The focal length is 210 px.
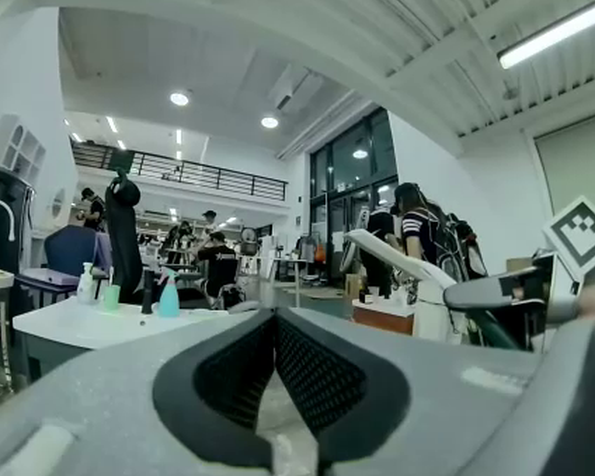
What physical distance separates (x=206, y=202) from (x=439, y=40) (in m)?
6.258

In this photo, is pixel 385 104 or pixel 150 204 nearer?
pixel 385 104

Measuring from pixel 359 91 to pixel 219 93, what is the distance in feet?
15.631

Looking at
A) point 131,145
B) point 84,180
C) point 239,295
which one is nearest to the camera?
point 239,295

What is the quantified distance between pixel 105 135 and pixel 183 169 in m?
2.693

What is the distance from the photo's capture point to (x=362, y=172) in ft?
16.319

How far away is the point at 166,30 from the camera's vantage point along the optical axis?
2654mm

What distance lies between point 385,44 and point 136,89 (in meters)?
6.342

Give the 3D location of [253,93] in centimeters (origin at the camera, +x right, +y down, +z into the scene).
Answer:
(-115.2, -391.0, 483.3)

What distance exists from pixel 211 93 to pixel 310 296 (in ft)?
18.924

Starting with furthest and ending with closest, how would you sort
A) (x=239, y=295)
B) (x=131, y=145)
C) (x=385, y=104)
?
1. (x=131, y=145)
2. (x=239, y=295)
3. (x=385, y=104)

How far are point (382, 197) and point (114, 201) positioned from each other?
4.732m

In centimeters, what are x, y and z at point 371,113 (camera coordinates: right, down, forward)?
(192.5, -307.2, 465.2)

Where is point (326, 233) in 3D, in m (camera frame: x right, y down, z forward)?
(0.803, -0.110, 5.934)

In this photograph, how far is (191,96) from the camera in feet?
15.248

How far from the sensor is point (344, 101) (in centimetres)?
459.0

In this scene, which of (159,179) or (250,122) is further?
(250,122)

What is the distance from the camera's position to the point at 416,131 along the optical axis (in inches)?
135.67

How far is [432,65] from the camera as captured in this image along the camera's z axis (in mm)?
1456

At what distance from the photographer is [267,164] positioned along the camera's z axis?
278.24 inches

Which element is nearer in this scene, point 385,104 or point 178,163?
point 385,104

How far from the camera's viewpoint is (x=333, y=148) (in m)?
5.900

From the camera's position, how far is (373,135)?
466.7 cm
